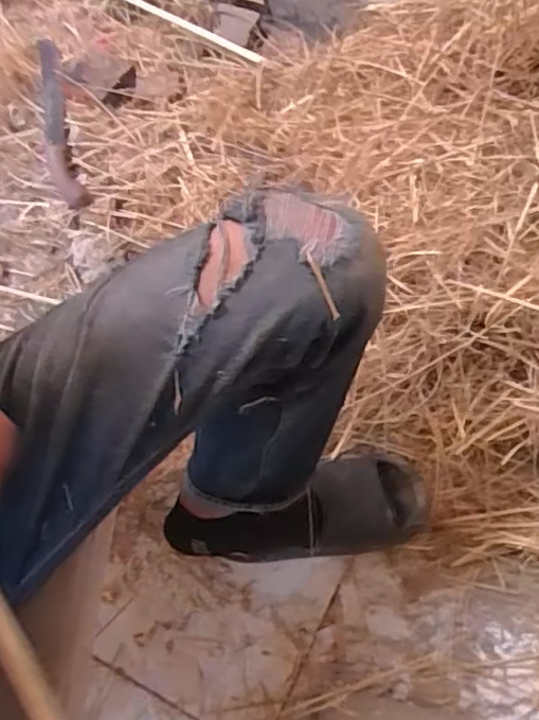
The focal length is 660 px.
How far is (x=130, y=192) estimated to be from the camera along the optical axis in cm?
106.9

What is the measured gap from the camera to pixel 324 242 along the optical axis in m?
0.438

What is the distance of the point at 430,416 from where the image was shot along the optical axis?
843 millimetres

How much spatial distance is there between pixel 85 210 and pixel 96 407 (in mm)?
667

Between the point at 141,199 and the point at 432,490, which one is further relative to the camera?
the point at 141,199

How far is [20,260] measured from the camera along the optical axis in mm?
1048

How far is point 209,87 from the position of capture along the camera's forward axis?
111.9cm

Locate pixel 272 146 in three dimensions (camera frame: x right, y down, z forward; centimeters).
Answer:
(0.5, -32.2, 99.8)

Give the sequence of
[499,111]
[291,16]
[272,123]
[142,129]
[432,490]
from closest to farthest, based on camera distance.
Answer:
[499,111]
[432,490]
[272,123]
[142,129]
[291,16]

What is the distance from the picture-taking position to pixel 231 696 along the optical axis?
79.7cm

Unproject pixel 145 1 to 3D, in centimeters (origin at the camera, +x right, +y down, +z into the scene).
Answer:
(-23.4, -67.7, 125.1)

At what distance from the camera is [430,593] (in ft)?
2.773

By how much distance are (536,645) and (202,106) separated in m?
0.930

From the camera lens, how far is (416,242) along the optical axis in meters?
0.757

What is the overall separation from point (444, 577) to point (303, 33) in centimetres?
99.7

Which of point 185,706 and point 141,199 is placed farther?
point 141,199

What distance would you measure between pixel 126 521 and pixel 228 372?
19.11 inches

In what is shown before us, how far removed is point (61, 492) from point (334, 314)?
0.244 meters

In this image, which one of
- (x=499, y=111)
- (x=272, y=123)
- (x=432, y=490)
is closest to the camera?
(x=499, y=111)

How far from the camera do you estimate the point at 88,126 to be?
1135 mm

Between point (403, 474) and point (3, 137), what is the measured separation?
0.862m

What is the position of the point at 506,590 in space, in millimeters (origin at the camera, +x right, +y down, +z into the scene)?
(300, 290, 835)

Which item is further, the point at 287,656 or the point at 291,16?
the point at 291,16
